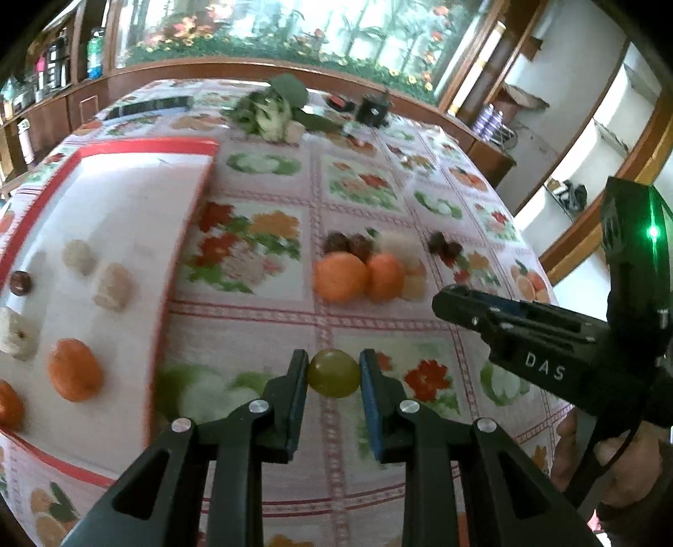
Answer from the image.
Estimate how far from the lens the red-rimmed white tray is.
17.8 centimetres.
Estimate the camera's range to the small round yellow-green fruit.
11.1 centimetres.
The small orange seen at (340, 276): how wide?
3.8 centimetres.
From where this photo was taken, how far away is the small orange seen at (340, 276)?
16.8 centimetres.
